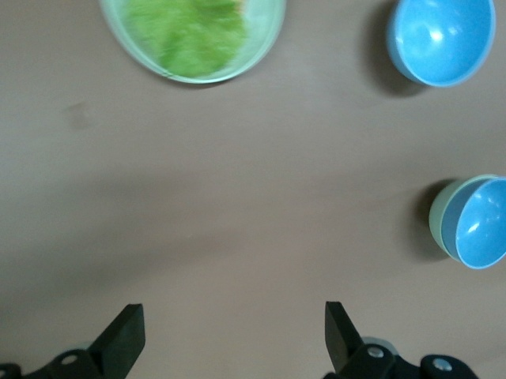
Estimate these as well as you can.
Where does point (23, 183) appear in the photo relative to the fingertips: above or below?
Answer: above
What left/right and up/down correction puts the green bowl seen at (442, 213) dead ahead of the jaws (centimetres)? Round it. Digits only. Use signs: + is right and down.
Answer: +27, -1
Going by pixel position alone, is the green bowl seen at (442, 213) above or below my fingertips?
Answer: above
